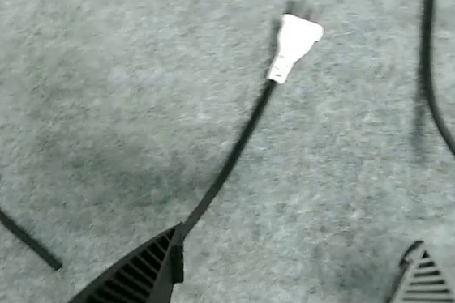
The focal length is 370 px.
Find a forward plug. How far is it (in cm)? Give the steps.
Pixel: (295, 39)
Endpoints: (283, 82), (304, 19)
Apparent size = sqrt((304 - 283)^2 + (82 - 19)^2) = 66 px
Physical size: about 3.7 cm
Depth = focal length * physical size / apparent size = 370 * 3.7 / 66 = 20.7 cm
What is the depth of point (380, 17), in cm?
21.7
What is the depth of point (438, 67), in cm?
20.6
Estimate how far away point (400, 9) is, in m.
0.22
